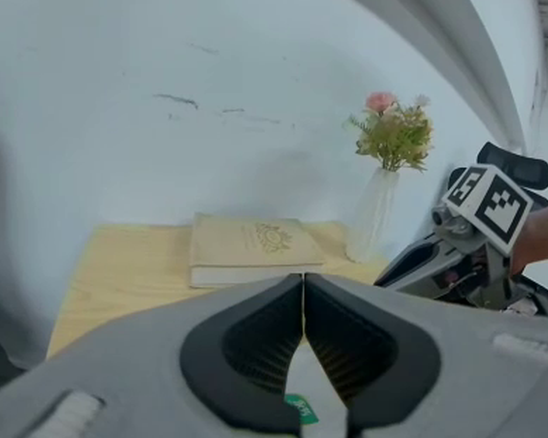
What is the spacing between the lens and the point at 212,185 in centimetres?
43.3

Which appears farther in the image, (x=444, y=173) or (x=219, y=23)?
(x=444, y=173)

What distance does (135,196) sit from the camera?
1.276 ft

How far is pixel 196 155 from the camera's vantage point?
39.3cm

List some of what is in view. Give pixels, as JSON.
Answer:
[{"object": "pack", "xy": [314, 433]}]

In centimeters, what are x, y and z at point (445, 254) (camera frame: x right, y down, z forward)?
(17.7, 4.6, 18.4)

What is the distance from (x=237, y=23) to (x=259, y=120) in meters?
0.194

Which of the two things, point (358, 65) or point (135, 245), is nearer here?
point (135, 245)

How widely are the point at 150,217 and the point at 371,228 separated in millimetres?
448

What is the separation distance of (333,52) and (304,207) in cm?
38.9

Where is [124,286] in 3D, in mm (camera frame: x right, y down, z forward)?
(-217, 105, 291)

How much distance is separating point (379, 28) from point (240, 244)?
617 mm

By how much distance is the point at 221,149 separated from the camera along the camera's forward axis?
0.405 m

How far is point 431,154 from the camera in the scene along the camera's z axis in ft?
2.248

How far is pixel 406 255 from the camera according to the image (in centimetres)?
24.4

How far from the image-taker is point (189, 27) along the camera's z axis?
10.54 inches

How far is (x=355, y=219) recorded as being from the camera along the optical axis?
43.6 centimetres

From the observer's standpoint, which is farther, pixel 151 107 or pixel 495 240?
pixel 151 107
